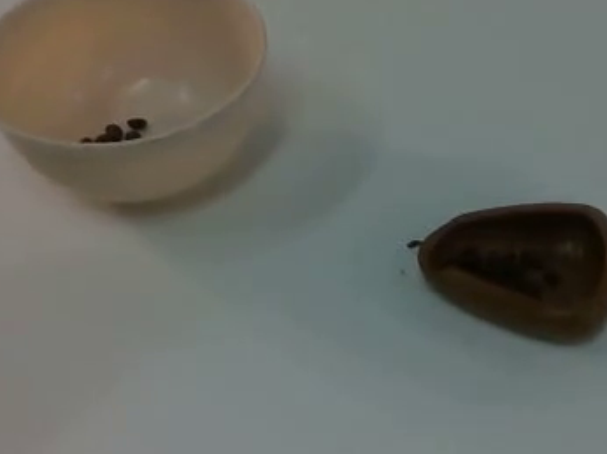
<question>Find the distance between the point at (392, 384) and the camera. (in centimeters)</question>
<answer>47.2 centimeters</answer>
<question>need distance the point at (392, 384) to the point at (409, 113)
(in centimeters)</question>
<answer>18.9 centimeters</answer>
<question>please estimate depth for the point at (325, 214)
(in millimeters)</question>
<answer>552 millimeters</answer>
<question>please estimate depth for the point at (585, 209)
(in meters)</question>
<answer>0.504 meters</answer>
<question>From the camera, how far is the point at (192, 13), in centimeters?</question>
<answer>59.7 centimeters</answer>
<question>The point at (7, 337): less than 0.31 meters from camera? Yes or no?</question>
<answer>No</answer>
